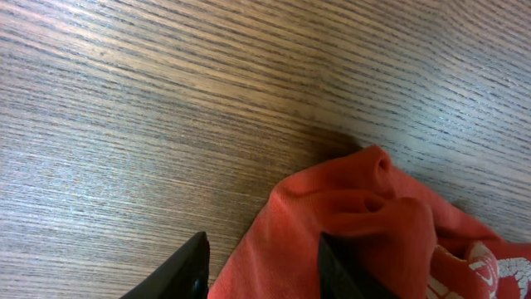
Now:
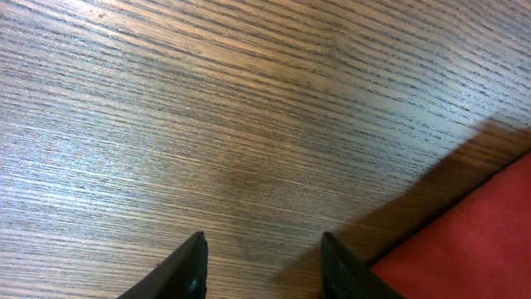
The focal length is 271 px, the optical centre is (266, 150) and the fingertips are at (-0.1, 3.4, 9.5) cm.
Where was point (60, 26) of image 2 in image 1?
[64, 64]
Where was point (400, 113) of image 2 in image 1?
[383, 137]
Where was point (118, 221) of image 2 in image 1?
[115, 242]
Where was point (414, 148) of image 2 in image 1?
[398, 168]
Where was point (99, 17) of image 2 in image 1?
[100, 55]
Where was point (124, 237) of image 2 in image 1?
[120, 258]
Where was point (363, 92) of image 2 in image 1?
[347, 118]
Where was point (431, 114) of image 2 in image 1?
[412, 137]
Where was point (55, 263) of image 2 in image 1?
[52, 285]
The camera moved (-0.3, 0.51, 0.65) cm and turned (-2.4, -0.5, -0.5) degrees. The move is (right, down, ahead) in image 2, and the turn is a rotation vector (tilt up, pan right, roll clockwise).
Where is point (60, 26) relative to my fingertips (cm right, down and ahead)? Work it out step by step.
Same point in image 1: (64, 64)
Lens distortion: small
With the camera's turn undone = (64, 64) rotated by (2.4, 0.5, 0.5) degrees = (66, 50)
Disparity in y = 50 - 26 = 24 px
Pixels from centre = 50 - 150 = -100 px
Depth = (focal length * move down - pixels from centre * move ahead) / disparity = (271 * 0.51 - (-100) * 0.65) / 24 = (138.21 - (-65)) / 24 = 203.21 / 24 = 8.5 cm
Right of the camera ≈ -6.6 cm
Down from the camera ≈ -3.9 cm
Offset = (right, down, depth) - fingertips = (-6.6, -3.9, 8.5) - (-0.1, 3.4, 9.5) = (-6.5, -7.3, -1.0) cm
Between the fingers? no
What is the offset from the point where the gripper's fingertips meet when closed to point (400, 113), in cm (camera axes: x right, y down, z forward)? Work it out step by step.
Same point in image 1: (383, 137)
Lens distortion: small
With the camera's turn undone = (383, 137) rotated by (2.4, 0.5, 0.5) degrees = (386, 127)
Disparity in x = 386 - 400 = -14 px
Pixels from centre = 386 - 266 = 120 px
Depth = (focal length * move right - pixels from centre * move ahead) / disparity = (271 * (-0.3) - 120 * 0.65) / (-14) = (-81.3 - 78) / (-14) = -159.3 / (-14) = 11.4 cm
Right of the camera = (x - centre x) * depth / focal length = (400 - 266) * 11.4 / 271 = 5.6 cm
Down from the camera = (y - centre y) * depth / focal length = (113 - 150) * 11.4 / 271 = -1.6 cm
Offset = (right, down, depth) - fingertips = (5.6, -1.6, 11.4) - (-0.1, 3.4, 9.5) = (5.7, -5.0, 1.9) cm
Between the fingers? no
